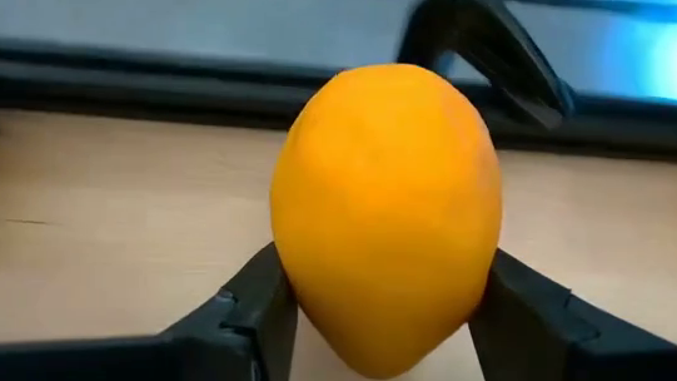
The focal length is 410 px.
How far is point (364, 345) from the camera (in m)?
0.089
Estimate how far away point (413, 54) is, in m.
0.186
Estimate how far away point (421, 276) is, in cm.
8.0
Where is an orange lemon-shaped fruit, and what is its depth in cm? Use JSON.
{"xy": [383, 206], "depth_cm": 7.6}
